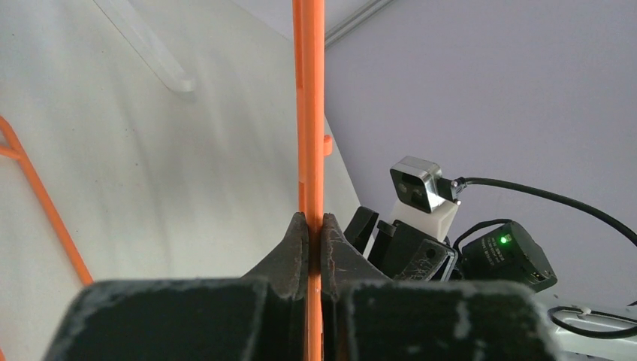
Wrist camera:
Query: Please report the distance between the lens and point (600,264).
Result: 62.9 cm
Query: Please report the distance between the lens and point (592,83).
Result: 63.7 cm
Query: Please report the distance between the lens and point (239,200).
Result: 45.6 cm
